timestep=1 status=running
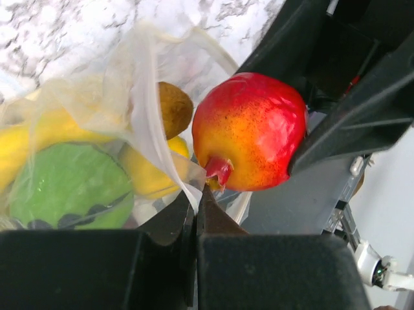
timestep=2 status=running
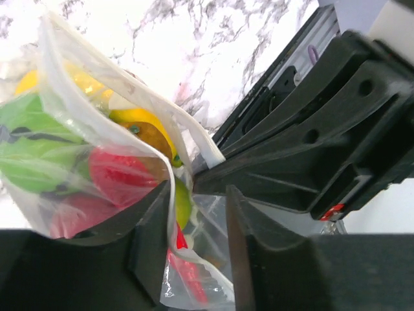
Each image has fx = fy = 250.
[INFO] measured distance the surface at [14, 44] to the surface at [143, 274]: 28.5cm
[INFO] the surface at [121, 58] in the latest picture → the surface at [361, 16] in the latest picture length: 56.6cm
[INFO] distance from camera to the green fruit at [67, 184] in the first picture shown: 21.5cm
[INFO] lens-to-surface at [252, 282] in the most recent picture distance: 5.8cm
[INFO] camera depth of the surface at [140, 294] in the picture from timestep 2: 8.3cm
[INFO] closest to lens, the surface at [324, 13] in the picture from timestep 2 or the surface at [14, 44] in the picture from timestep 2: the surface at [14, 44] in the picture from timestep 2
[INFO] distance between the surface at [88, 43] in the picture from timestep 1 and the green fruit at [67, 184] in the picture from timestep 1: 15.4cm
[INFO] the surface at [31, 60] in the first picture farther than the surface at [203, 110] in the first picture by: 9.6cm
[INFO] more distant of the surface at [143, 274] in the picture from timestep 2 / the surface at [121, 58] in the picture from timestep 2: the surface at [121, 58] in the picture from timestep 2
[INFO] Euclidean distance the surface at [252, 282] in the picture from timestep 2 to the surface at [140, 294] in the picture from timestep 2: 4.4cm
